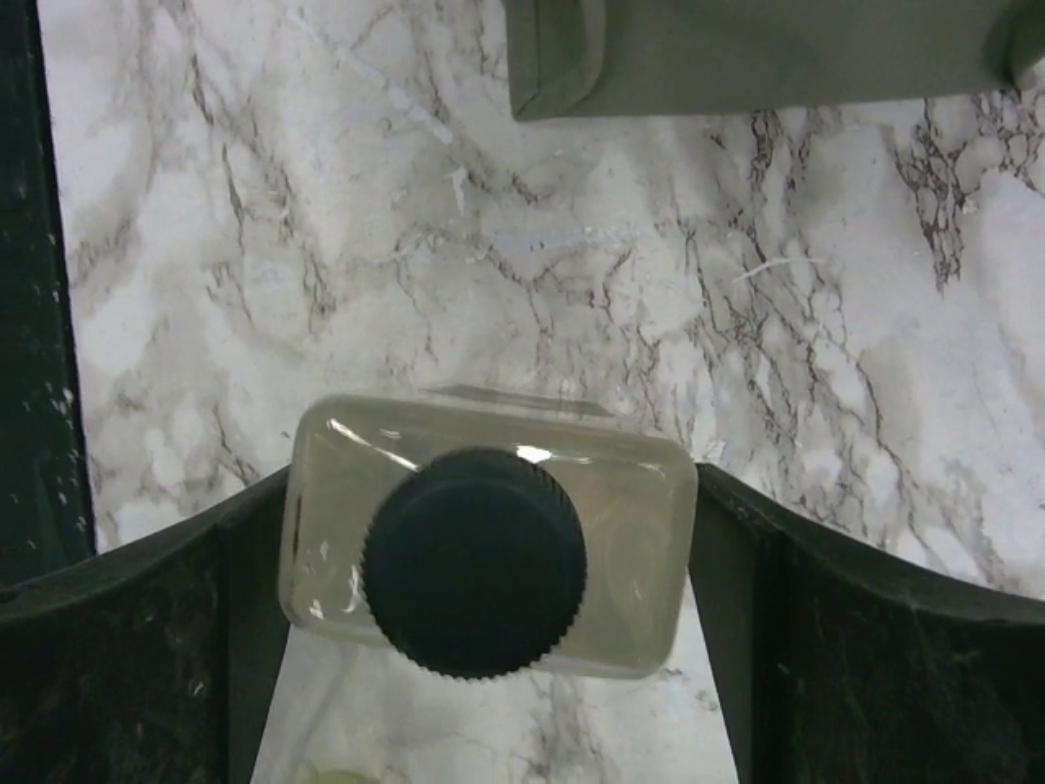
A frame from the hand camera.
Q: How wide does the black cap located at 474,551 measure?
Options: 19 millimetres | 33 millimetres
A: 33 millimetres
Q: Distance of the black cap located at 474,551 from the lens?
Options: 95 millimetres | 193 millimetres
A: 95 millimetres
